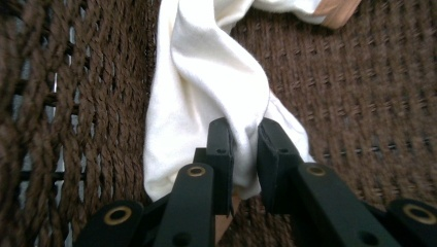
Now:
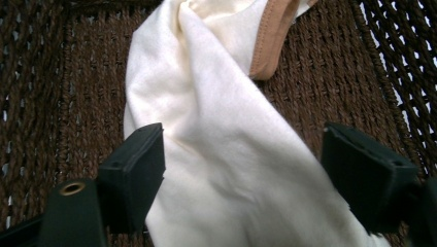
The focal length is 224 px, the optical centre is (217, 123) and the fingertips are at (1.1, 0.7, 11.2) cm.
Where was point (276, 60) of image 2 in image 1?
[353, 8]
